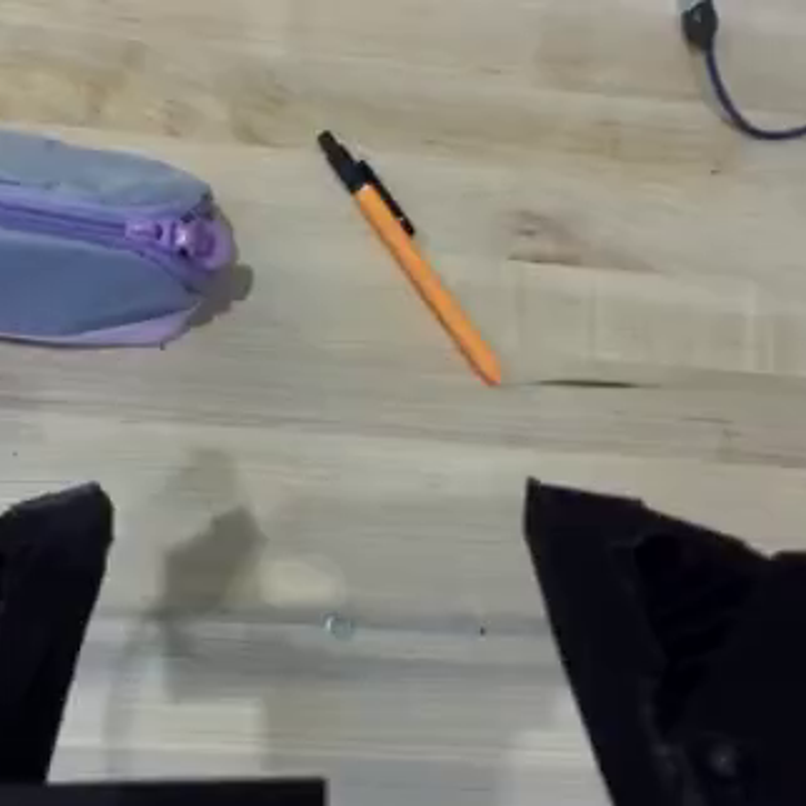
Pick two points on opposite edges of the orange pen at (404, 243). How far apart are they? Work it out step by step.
Physical span ≈ 14.2 cm
Endpoints: (326, 133), (499, 376)
Span in pixels = √((499 − 326)² + (376 − 133)²) = 298 px
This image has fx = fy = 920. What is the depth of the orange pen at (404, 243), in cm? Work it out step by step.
Distance = focal length × physical span ÷ span in pixels = 920 × 14.2 ÷ 298 = 43.8 cm
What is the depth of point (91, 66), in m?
0.437
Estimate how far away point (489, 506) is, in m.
0.430
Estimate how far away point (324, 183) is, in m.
0.441
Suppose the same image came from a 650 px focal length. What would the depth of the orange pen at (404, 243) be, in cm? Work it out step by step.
Distance = focal length × physical span ÷ span in pixels = 650 × 14.2 ÷ 298 = 31.0 cm
